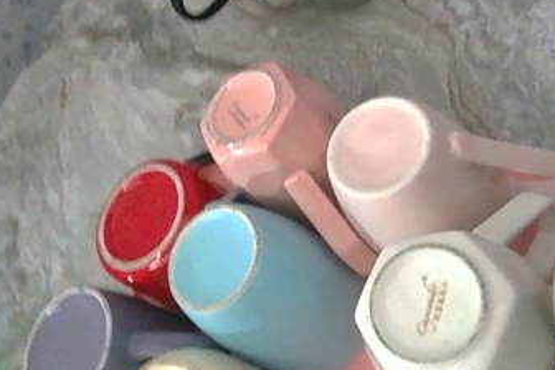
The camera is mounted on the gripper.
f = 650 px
Up or down in the image: which way must the purple mug @ x=91, y=337 move to reach the light blue mug @ x=256, y=279?
[a] down [b] up
[b] up
To close up the space between the gripper and the light blue mug @ x=256, y=279, which way should the gripper move sideways?
[a] right [b] left
[a] right
If the light blue mug @ x=256, y=279 stays put, which way does the purple mug @ x=91, y=337 go to reach it, right or left?
[a] left [b] right
[b] right
